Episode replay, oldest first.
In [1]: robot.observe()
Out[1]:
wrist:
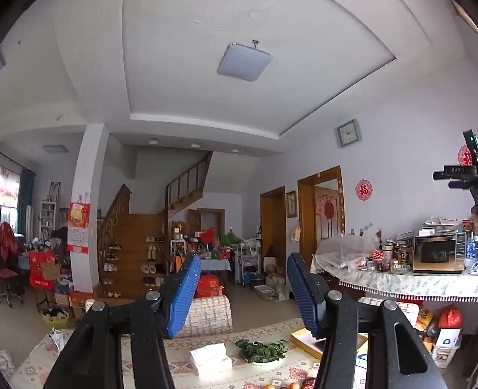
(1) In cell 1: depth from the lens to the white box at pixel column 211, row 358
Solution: 0.52 metres
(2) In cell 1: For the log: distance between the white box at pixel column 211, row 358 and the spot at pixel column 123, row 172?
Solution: 5.38 metres
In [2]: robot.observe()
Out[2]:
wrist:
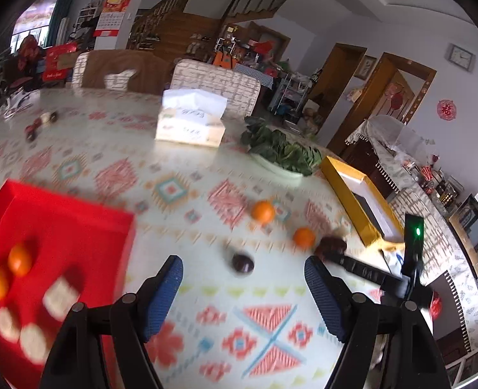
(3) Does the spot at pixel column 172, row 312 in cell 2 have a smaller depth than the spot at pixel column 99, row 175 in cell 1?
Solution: yep
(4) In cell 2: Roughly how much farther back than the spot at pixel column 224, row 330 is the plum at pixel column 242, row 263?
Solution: 0.05 metres
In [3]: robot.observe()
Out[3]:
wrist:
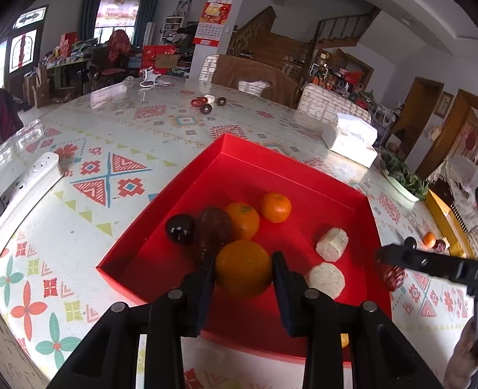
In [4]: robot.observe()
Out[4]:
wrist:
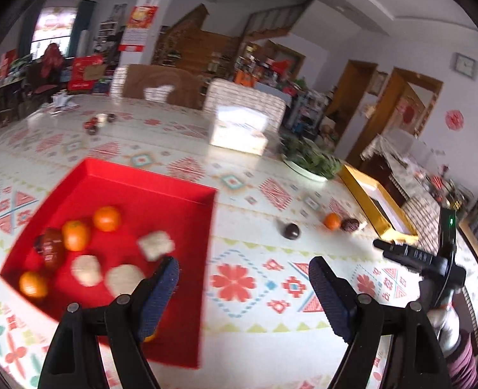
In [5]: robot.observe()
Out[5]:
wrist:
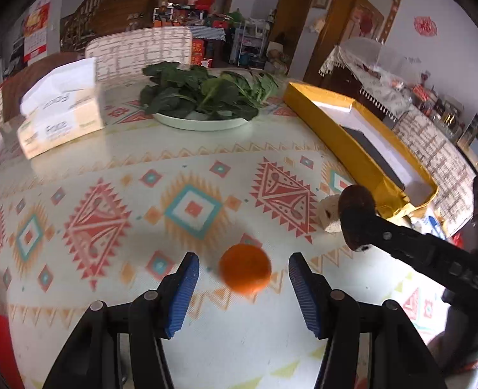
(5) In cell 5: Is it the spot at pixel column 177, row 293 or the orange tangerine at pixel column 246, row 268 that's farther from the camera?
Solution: the orange tangerine at pixel column 246, row 268
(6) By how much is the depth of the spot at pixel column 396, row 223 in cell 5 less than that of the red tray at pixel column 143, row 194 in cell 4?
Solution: 0.07 metres
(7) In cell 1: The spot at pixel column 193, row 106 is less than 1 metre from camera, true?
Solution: nope
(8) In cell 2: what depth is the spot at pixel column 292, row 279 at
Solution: 0.24 metres
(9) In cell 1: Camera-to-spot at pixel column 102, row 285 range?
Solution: 2.26 metres
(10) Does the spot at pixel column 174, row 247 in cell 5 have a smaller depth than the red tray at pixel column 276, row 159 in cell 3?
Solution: yep
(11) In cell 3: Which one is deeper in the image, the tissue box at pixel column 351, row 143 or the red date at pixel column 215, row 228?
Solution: the tissue box
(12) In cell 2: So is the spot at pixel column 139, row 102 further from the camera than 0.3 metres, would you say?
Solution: yep
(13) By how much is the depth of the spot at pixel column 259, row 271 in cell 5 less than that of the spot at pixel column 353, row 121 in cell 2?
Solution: 2.27 metres
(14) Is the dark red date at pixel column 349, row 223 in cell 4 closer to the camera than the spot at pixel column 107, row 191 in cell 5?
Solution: nope
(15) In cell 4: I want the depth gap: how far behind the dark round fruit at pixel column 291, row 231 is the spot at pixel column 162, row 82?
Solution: 0.48 metres
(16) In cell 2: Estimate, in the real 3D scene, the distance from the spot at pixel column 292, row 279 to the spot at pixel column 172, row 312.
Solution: 0.16 metres
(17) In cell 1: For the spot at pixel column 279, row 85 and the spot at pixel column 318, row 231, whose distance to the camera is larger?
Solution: the spot at pixel column 318, row 231
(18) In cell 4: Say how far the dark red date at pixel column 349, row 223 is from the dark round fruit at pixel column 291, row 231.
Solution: 0.17 metres
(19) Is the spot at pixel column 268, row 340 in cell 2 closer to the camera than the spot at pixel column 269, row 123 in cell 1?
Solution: yep
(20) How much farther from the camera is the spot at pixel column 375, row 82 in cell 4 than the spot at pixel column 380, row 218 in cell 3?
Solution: 1.89 metres
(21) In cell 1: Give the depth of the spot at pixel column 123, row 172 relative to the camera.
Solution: 4.74 metres
